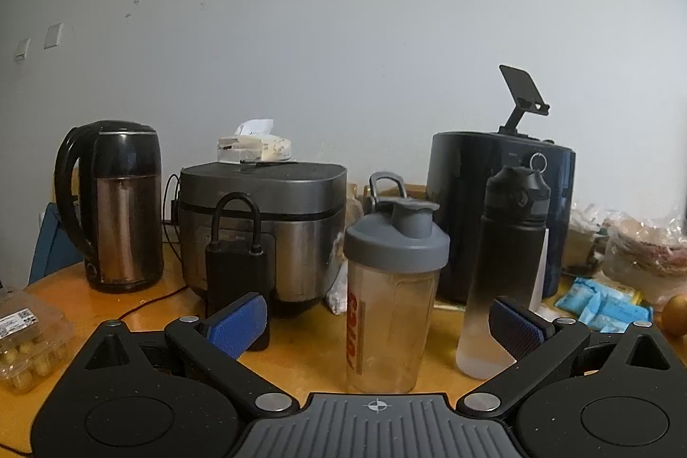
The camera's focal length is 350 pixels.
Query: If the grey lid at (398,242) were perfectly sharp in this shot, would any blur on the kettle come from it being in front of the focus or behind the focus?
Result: behind the focus
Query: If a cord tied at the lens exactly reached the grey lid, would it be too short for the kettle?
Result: yes
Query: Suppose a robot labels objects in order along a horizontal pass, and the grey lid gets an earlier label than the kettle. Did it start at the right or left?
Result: right
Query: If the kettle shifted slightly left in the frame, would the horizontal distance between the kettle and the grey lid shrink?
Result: no
